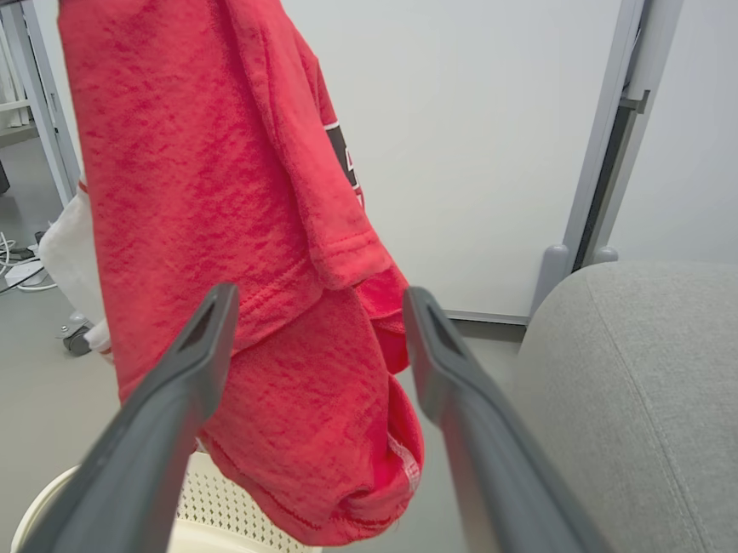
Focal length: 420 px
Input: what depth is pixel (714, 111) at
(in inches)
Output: 25.4 inches.
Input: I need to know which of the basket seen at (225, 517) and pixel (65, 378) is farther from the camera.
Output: Pixel (65, 378) is more distant.
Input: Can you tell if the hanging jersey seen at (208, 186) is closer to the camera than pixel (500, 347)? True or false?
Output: true
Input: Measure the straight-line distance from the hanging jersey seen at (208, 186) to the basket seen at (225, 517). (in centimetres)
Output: My estimate is 51.8 centimetres.
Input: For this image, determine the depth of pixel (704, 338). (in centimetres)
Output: Estimated at 36.2 centimetres.
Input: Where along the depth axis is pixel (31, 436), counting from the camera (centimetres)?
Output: The depth is 64.9 centimetres.
